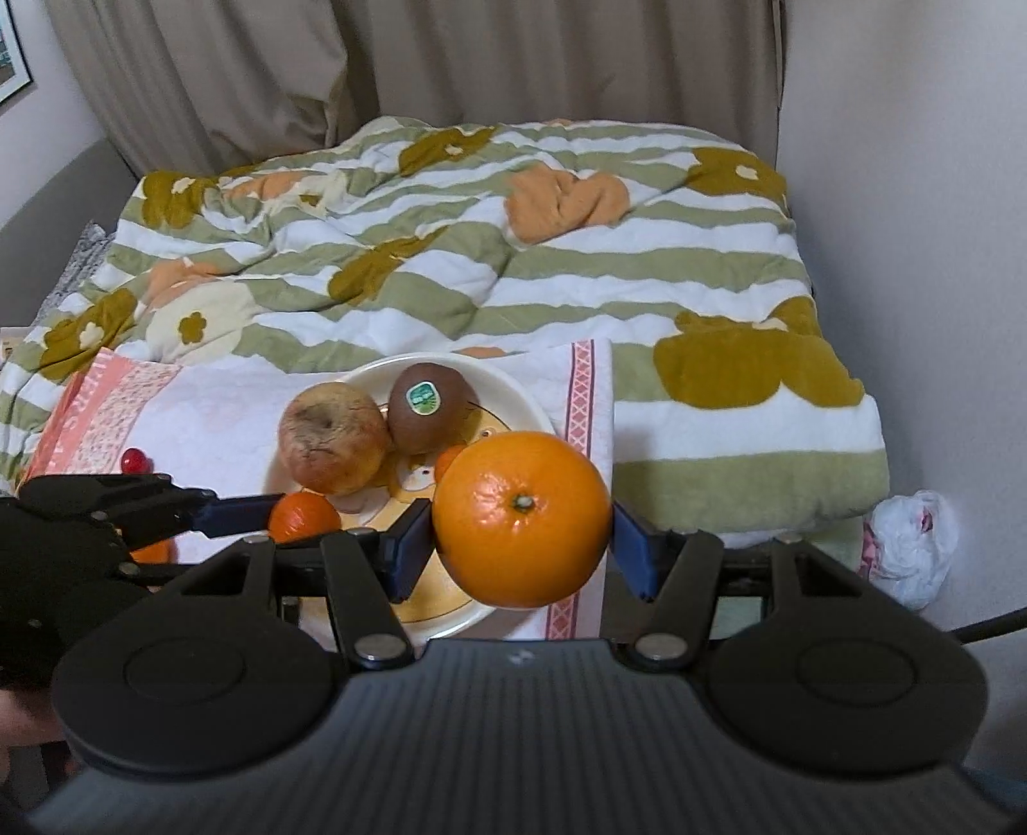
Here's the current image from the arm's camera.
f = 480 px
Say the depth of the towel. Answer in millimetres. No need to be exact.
Depth: 372 millimetres.
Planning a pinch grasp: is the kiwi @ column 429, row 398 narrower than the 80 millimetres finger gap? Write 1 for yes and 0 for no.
1
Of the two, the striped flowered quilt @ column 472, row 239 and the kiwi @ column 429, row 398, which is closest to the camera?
The kiwi, by the look of it.
